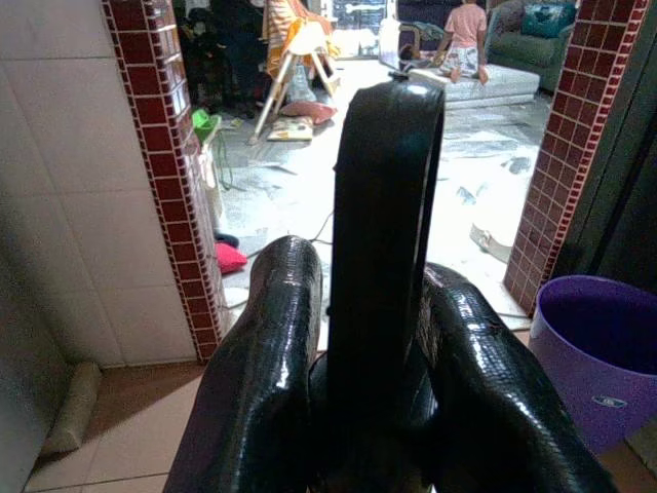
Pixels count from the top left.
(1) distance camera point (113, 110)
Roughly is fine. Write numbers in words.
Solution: Seventy-six centimetres.
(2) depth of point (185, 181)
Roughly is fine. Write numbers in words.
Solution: Eighty-four centimetres.
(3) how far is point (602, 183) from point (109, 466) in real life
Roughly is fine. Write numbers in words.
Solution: One hundred twenty-nine centimetres.
